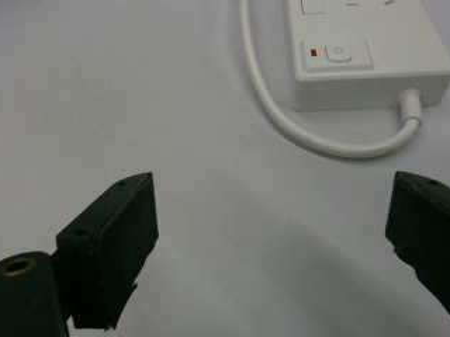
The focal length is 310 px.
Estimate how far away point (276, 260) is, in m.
0.139
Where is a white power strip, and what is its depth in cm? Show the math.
Pixel: (370, 52)
Edge pixels: (293, 55), (446, 49)
Span in pixels = sqrt((446 - 293)^2 + (55 - 49)^2) = 153 px
Real span: about 8.6 cm
Depth = focal length * real span / span in pixels = 310 * 8.6 / 153 = 17.4 cm
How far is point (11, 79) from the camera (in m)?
0.232
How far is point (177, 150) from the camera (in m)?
0.180
